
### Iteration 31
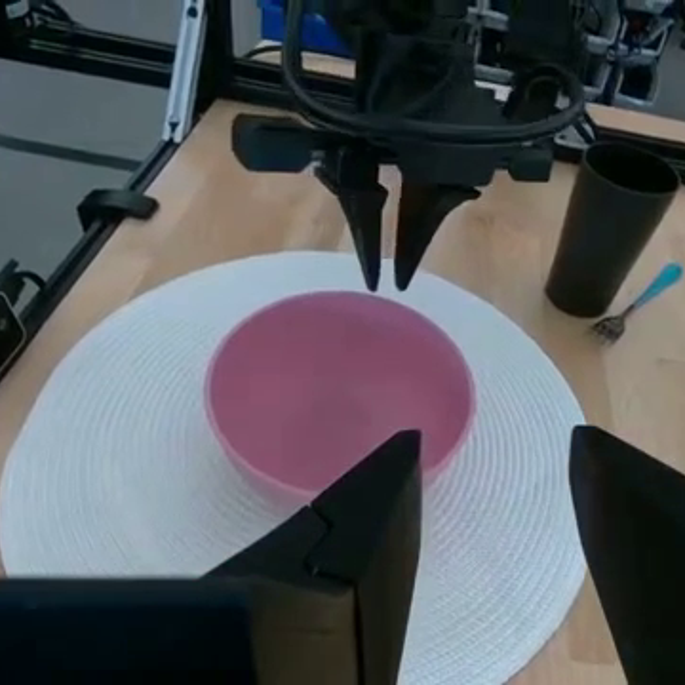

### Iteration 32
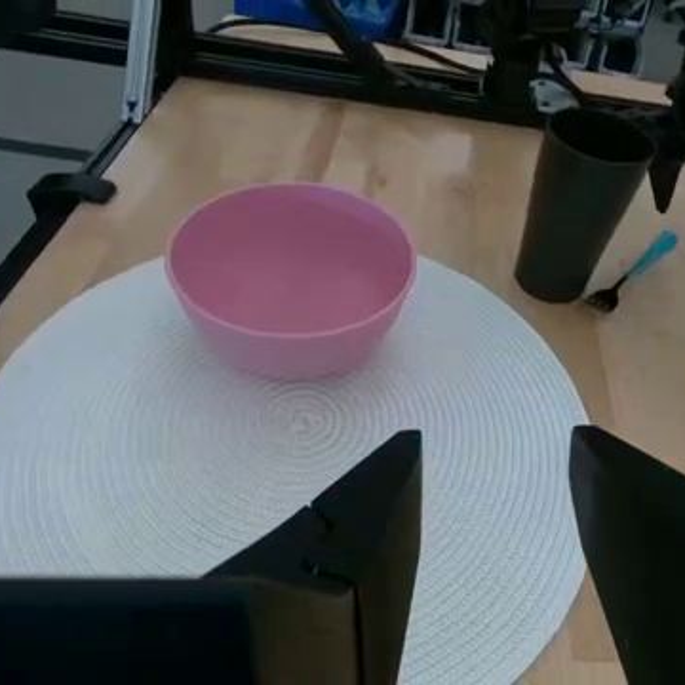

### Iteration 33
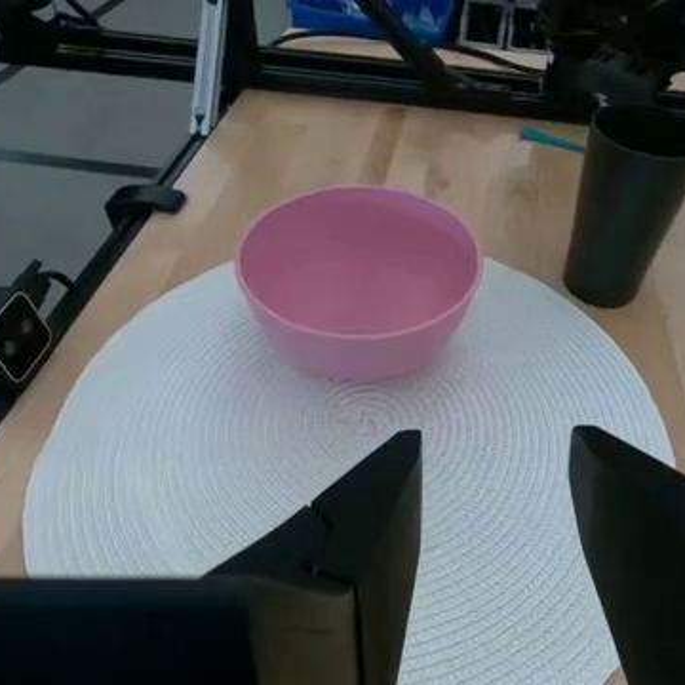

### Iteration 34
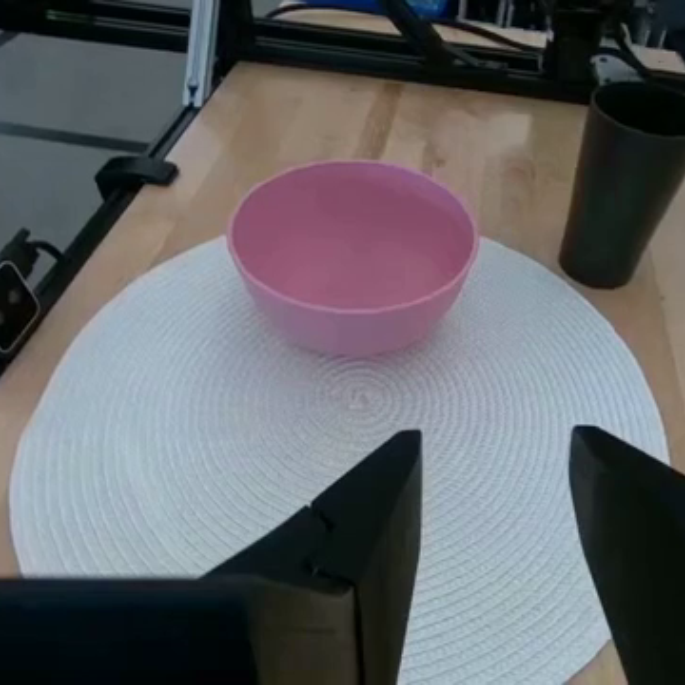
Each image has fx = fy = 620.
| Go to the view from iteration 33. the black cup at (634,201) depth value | 40 cm |
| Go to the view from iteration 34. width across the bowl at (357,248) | 14 cm |
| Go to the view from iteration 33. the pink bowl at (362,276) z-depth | 44 cm |
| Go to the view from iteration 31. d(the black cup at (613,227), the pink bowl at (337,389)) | 24 cm |
